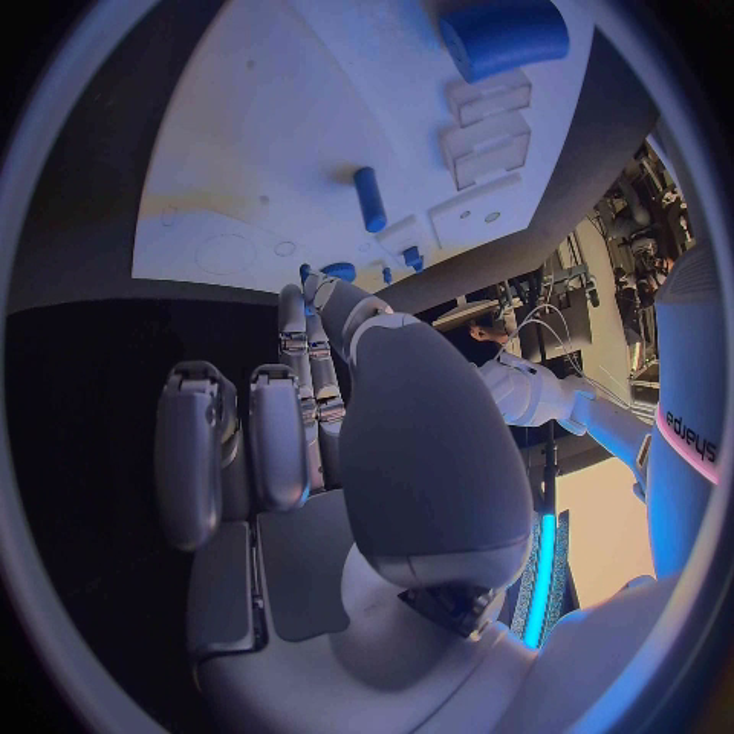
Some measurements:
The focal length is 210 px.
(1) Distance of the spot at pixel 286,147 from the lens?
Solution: Approximately 3.9 inches.
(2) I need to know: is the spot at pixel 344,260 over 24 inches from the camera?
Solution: No.
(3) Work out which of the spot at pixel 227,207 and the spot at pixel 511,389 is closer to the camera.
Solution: The spot at pixel 227,207.
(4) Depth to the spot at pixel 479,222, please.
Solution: Approximately 8.9 inches.
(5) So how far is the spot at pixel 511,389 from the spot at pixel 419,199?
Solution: Approximately 10.9 inches.
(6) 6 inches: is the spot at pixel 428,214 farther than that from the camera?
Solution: Yes.
